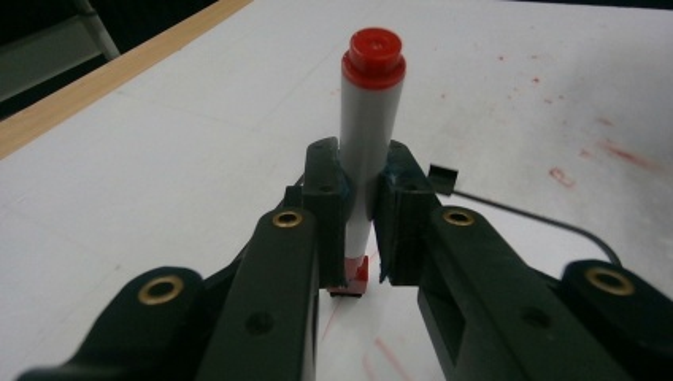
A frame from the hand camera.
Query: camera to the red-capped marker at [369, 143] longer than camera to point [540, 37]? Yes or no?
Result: No.
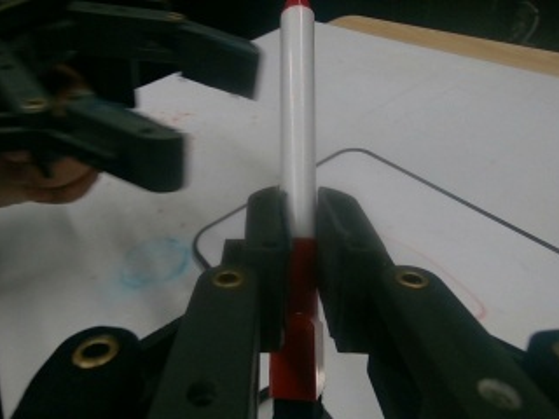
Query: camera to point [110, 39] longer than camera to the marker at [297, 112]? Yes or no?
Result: Yes.
